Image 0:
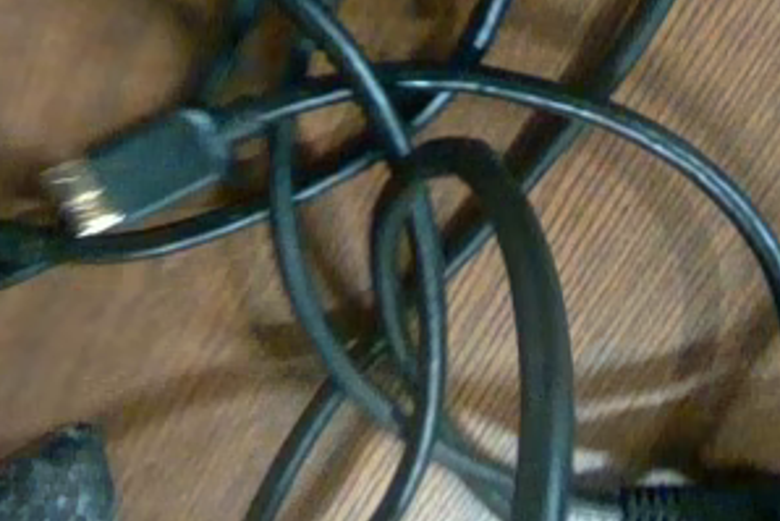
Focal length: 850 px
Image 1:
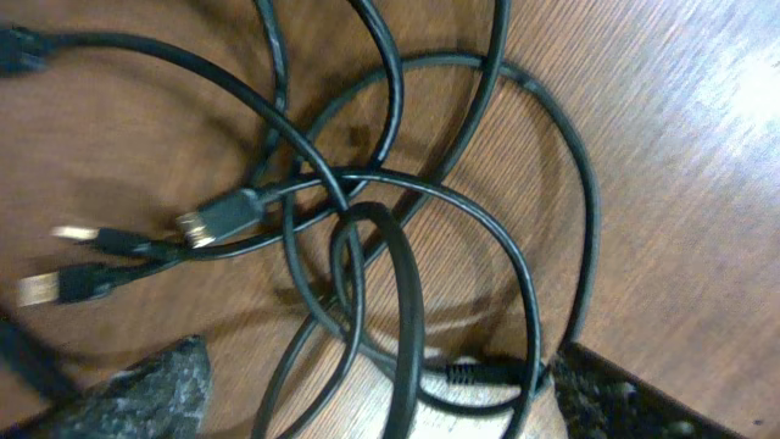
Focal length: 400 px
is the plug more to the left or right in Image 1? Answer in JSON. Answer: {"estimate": "left"}
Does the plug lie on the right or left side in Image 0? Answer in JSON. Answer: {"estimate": "left"}
